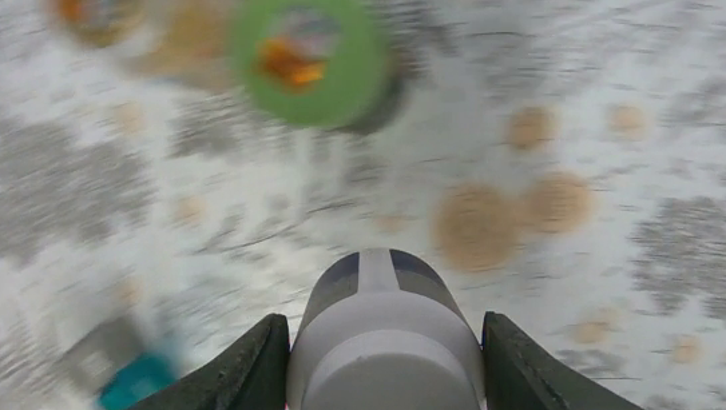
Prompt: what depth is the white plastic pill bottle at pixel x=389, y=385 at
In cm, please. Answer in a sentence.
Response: The camera is separated from the white plastic pill bottle at pixel x=389, y=385 by 11.2 cm.

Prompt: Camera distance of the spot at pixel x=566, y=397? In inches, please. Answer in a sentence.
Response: The spot at pixel x=566, y=397 is at a depth of 3.4 in.

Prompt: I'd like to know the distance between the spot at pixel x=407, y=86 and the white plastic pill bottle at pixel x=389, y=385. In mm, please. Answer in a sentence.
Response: A straight line from the spot at pixel x=407, y=86 to the white plastic pill bottle at pixel x=389, y=385 would be 202 mm long.

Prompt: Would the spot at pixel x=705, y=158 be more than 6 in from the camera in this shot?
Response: yes

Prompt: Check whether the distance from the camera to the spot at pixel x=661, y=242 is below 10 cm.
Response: no

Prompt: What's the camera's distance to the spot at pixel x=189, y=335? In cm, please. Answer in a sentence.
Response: The camera sees the spot at pixel x=189, y=335 at a depth of 32.5 cm.

